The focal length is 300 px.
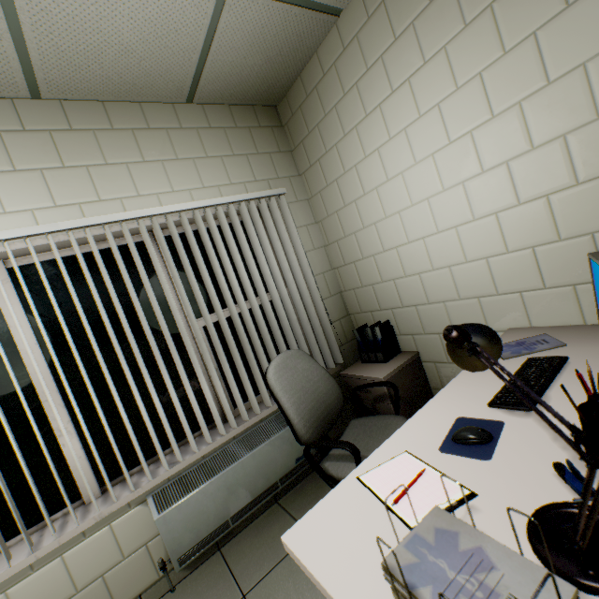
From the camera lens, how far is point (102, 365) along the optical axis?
1844mm

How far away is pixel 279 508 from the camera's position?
2.34 meters

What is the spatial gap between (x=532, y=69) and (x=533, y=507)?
187cm

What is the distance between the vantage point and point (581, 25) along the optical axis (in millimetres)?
1298

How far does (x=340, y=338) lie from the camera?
3008mm

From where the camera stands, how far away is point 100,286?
215 centimetres

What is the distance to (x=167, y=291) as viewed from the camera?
2.10 metres

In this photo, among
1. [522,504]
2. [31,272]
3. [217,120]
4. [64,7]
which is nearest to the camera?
[522,504]

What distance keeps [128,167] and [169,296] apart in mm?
1008

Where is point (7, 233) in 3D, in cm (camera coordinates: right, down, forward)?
(-165, -37, 169)

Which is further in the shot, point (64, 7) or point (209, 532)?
point (209, 532)

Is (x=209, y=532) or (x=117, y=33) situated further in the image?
(x=209, y=532)

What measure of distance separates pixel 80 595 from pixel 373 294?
2837 millimetres

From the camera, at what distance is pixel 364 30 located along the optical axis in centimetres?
204

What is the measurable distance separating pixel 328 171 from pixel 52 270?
7.42ft

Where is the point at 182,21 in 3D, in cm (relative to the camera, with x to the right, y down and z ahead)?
(-69, -164, 177)

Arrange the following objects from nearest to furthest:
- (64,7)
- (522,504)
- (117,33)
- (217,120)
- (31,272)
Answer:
(522,504) → (64,7) → (117,33) → (31,272) → (217,120)

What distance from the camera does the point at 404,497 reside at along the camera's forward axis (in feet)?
3.08

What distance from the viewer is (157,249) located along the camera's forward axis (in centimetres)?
237

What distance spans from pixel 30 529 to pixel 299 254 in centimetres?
259

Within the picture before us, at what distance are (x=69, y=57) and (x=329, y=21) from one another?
171cm

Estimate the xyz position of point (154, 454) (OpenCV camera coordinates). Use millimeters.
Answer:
(-1058, 1133, 2191)

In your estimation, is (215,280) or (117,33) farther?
(215,280)
